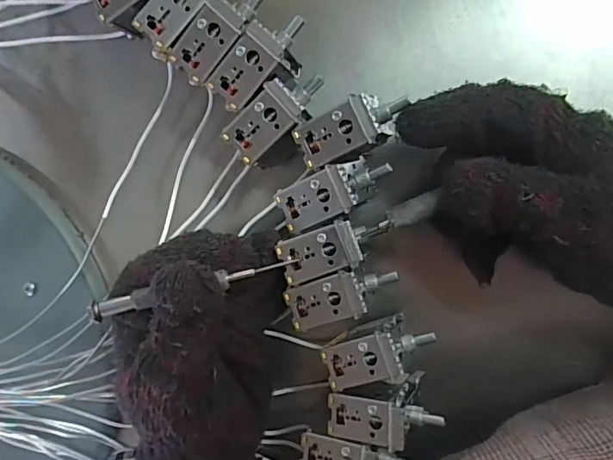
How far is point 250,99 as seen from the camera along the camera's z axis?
0.228 m

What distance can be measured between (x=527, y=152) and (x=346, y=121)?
0.259 ft

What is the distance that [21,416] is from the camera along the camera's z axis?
0.954ft

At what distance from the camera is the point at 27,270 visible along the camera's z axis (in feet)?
1.052

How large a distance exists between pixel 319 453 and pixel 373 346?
0.212 feet

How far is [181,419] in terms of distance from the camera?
0.702 feet

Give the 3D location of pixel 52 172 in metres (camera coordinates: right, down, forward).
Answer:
(-0.172, -0.039, 0.326)

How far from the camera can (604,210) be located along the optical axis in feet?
0.590

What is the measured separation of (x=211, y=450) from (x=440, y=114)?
18.7cm

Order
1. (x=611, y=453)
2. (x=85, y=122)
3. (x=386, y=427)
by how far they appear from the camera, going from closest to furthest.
1. (x=611, y=453)
2. (x=386, y=427)
3. (x=85, y=122)

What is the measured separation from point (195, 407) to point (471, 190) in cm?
15.3

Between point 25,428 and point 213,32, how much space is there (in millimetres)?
258

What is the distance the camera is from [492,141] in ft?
0.681

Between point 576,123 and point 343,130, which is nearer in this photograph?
point 576,123

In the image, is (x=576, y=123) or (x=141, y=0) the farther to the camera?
(x=141, y=0)

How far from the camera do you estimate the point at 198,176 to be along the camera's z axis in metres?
0.290

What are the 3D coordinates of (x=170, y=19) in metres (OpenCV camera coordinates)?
(-0.066, -0.102, 0.233)

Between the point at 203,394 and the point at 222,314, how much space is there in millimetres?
36

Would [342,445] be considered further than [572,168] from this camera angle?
Yes

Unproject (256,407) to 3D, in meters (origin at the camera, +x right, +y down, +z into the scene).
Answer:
(-0.027, 0.097, 0.261)

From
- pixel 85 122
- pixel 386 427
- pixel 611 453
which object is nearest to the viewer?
pixel 611 453

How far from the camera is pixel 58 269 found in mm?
318

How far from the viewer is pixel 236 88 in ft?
0.757
